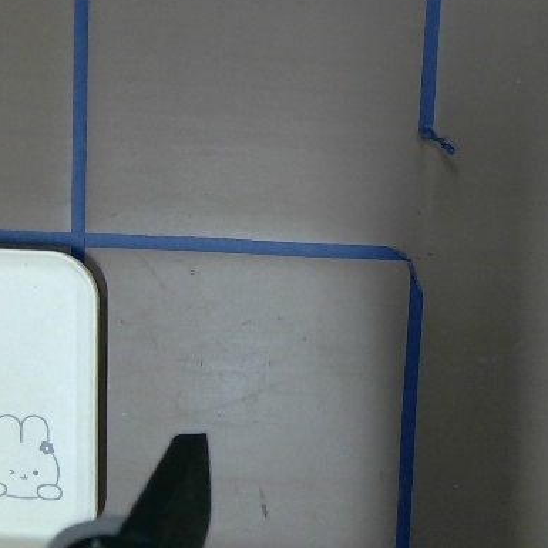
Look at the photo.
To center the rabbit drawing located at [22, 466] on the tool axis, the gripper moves 10.4 in left and 6.5 in down.
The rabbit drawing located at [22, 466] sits 17.0 in from the gripper's fingertips.
